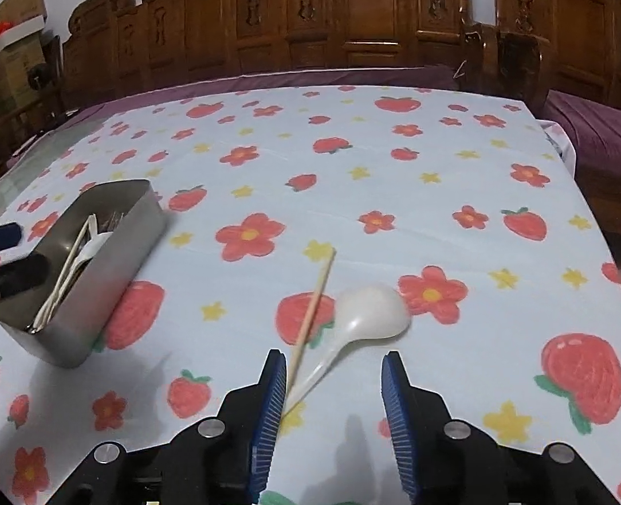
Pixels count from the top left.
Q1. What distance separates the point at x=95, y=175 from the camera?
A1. 21.1 in.

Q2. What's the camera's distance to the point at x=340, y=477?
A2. 6.9 in.

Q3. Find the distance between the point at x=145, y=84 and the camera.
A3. 57.2 in.

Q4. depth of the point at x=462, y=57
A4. 40.9 in.

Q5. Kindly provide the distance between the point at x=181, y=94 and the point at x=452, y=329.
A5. 53.5 in.

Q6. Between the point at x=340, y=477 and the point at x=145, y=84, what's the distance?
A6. 70.9 in.

